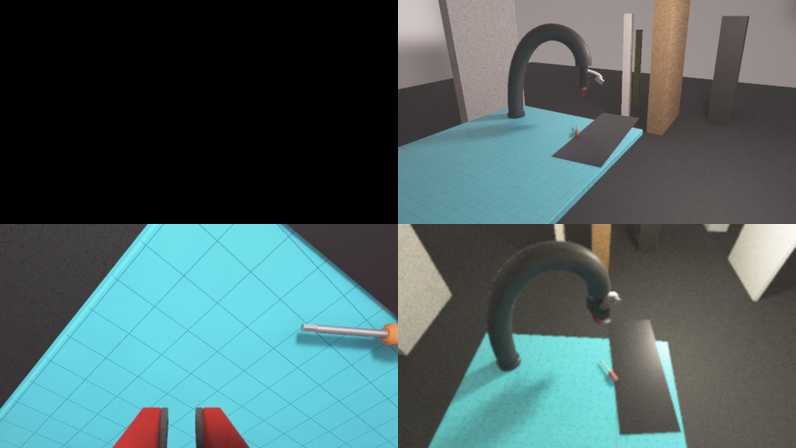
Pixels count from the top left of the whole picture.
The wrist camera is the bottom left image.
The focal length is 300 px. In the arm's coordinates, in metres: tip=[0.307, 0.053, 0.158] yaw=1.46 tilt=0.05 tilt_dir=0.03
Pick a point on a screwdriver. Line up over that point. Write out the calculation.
Screwdriver: pixel (388, 334)
Going straight down, the gripper lands at: (182, 258)
Offset right in the image ≈ 0.149 m
Offset up in the image ≈ -0.050 m
Image right, in the arm's axes = (cos(yaw), sin(yaw)) = (cos(1.46), sin(1.46)) = (0.111, 0.994)
Image up, in the arm's axes = (-sin(yaw), cos(yaw)) = (-0.994, 0.111)
Move = offset right · image right + offset up · image up = 0.149 · (0.111, 0.994) + (-0.050) · (-0.994, 0.111) = (0.066, 0.143) m
Target = tip + move = (0.307, 0.053) + (0.066, 0.143) = (0.373, 0.196) m
Length of the move = √(0.066² + 0.143²) = 0.157 m
Lined up already (within 0.02 m)? 0.157 ≥ 0.02, so no
